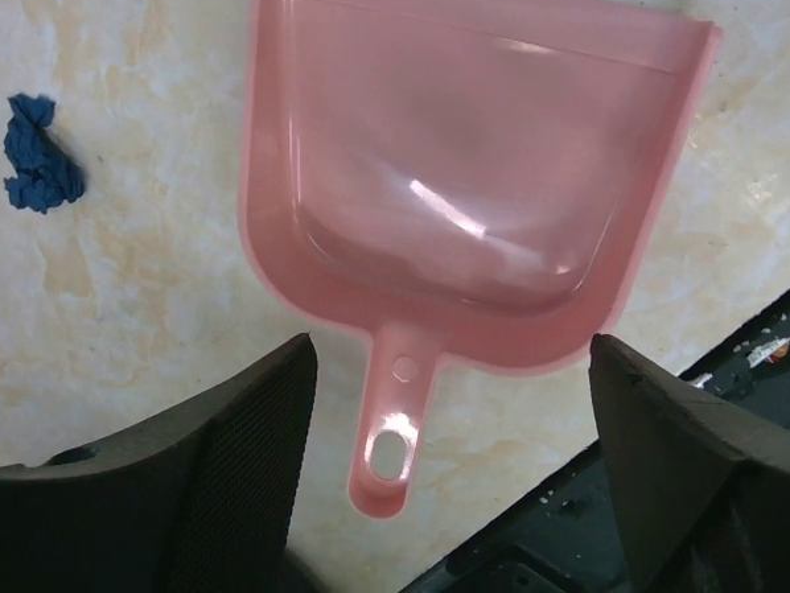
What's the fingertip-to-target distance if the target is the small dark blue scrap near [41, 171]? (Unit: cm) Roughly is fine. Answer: 20 centimeters
